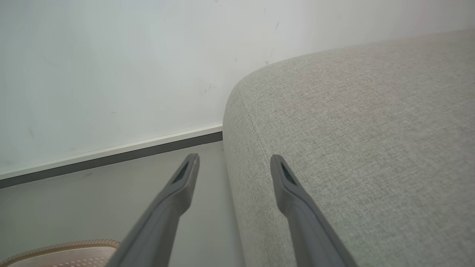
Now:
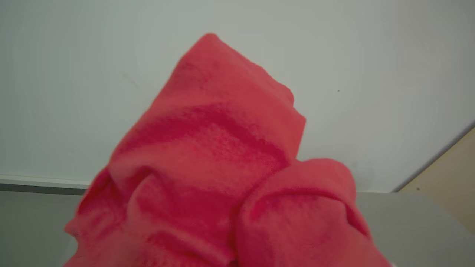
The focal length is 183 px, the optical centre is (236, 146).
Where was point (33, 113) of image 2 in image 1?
[113, 64]
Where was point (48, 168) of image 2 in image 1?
[139, 124]
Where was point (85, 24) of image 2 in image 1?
out of view
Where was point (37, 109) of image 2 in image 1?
[116, 59]
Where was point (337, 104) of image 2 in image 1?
out of view
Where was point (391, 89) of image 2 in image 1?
out of view
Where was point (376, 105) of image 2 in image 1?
out of view
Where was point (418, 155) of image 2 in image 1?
out of view
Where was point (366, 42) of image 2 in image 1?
out of view
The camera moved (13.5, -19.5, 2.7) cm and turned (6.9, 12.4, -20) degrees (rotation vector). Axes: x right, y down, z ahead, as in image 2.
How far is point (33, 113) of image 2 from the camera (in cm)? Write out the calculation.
Match in image 1: (113, 64)
Lens distortion: too large to triangulate
Depth ≈ 39.5 cm
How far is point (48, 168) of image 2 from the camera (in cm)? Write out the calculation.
Match in image 1: (139, 124)
Lens distortion: too large to triangulate
Depth ≈ 49.8 cm
